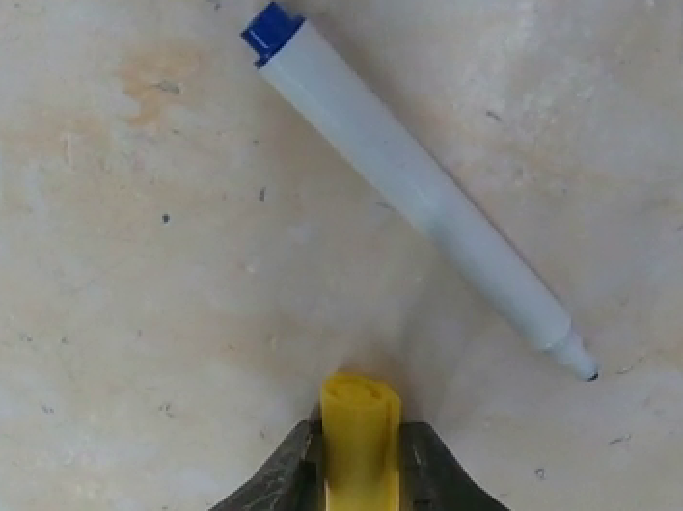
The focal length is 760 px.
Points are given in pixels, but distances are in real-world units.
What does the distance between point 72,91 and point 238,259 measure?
0.119 feet

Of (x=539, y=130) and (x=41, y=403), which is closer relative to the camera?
(x=539, y=130)

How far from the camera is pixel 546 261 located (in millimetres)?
131

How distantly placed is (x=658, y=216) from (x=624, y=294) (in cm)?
1.5

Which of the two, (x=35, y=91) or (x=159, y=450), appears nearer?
(x=35, y=91)

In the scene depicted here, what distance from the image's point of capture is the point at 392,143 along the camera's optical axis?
11.5cm

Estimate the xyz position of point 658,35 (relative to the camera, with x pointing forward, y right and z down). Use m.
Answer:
(0.115, 0.048, -0.033)

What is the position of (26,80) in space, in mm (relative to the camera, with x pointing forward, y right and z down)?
(119, -47, -26)

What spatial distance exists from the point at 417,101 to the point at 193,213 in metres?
0.041

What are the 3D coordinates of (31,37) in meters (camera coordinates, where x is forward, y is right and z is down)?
(0.116, -0.045, -0.032)

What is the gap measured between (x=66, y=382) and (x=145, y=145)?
50mm

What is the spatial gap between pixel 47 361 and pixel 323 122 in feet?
0.230

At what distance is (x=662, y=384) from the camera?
14.3cm

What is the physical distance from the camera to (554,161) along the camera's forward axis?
12.4 centimetres

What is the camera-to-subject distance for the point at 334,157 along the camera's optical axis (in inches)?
4.87

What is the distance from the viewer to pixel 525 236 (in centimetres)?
12.9

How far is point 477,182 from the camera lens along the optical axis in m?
0.125

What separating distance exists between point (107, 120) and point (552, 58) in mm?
69

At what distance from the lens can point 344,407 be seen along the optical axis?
136 millimetres

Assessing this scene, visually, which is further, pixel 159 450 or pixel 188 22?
pixel 159 450

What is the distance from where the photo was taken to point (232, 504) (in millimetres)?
98
